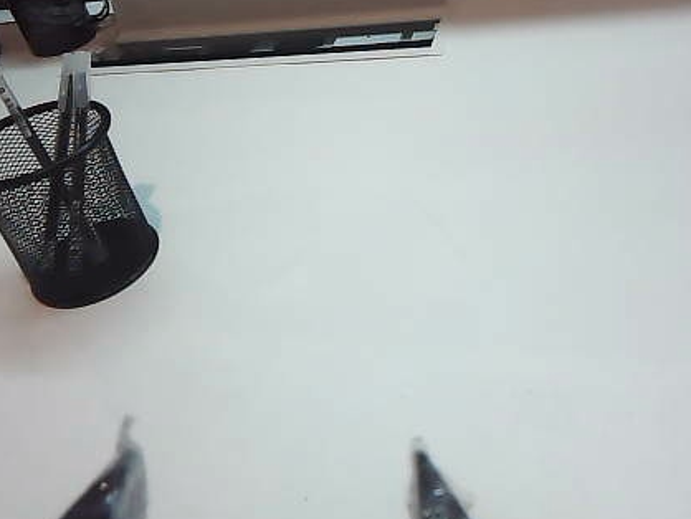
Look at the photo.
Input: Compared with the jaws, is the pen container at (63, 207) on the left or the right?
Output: left
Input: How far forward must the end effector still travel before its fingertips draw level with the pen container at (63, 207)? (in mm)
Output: ~289 millimeters
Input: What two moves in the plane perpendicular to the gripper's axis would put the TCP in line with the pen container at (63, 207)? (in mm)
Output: 156 millimeters left; 160 millimeters down
